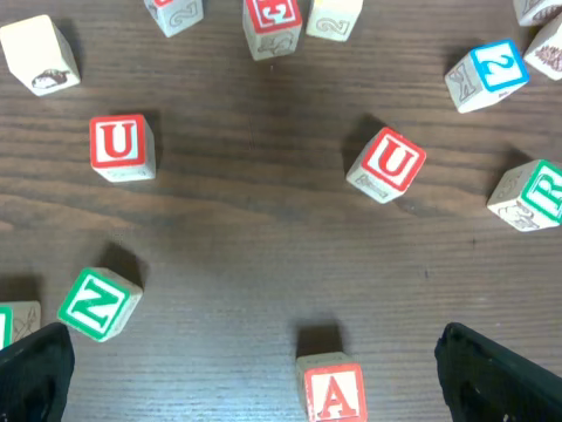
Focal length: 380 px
(1) What is the distance that the fingertips are from the cube at (494, 70)? Tell me briefly.
Solution: Measured at the fingertips, my distance to the cube at (494, 70) is 232 millimeters.
